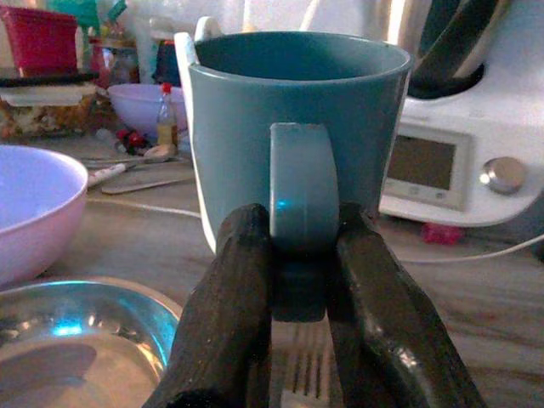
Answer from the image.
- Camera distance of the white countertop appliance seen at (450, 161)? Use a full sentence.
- Along the camera's viewing axis, the white countertop appliance seen at (450, 161) is 0.338 m out.
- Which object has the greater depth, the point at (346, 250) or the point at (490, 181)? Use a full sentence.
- Of the point at (346, 250) and the point at (490, 181), the one sitting further away is the point at (490, 181).
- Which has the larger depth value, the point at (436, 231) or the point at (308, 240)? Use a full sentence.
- Between the point at (436, 231) and the point at (308, 240), the more distant from the lens is the point at (436, 231).
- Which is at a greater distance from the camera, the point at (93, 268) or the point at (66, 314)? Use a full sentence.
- Checking the point at (93, 268) against the point at (66, 314), the farther from the camera turns out to be the point at (93, 268).
